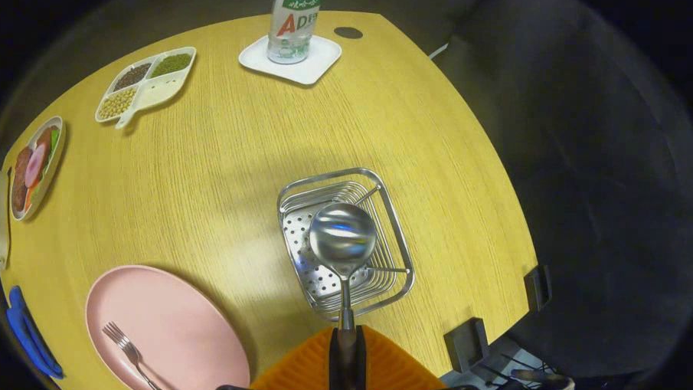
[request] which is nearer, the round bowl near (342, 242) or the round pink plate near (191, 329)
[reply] the round bowl
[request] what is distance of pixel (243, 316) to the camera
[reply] ~20.2 centimetres
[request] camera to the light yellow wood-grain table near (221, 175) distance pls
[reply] ~24.6 centimetres
